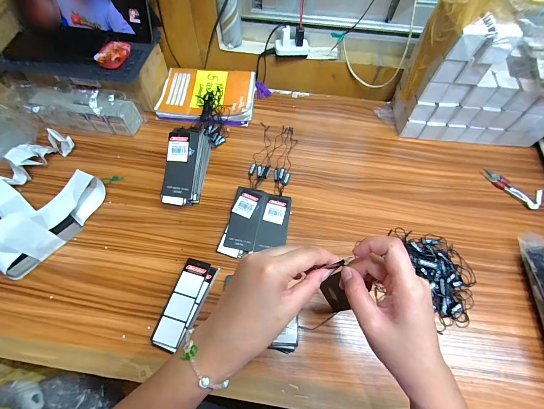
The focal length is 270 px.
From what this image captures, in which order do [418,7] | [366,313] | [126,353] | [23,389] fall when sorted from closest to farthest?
[366,313]
[126,353]
[23,389]
[418,7]

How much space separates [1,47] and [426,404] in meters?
0.839

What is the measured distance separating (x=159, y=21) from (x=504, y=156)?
0.750 meters

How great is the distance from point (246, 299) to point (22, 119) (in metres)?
0.627

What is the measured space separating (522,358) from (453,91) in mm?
432

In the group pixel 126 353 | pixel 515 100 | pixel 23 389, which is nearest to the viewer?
pixel 126 353

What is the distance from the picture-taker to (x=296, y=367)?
36.6 centimetres

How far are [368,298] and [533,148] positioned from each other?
1.953 feet

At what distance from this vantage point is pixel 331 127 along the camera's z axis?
604 mm

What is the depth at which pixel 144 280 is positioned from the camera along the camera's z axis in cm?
42.1

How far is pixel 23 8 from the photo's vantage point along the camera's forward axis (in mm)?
527

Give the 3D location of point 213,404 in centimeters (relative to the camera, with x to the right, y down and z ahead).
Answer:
(-8.9, 30.4, 41.4)

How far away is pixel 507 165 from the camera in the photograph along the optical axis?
544mm

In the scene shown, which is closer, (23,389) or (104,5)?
(23,389)

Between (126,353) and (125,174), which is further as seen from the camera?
(125,174)

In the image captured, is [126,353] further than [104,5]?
No

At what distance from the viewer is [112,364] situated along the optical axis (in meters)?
0.363

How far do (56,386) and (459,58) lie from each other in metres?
0.857

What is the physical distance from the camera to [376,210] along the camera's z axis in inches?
19.37

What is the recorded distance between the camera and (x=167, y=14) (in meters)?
0.562

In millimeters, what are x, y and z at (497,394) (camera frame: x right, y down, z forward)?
(296, 249, 357)

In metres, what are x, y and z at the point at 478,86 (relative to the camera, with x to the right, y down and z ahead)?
(0.359, -0.205, 0.473)

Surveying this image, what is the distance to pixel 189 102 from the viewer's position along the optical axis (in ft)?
1.986
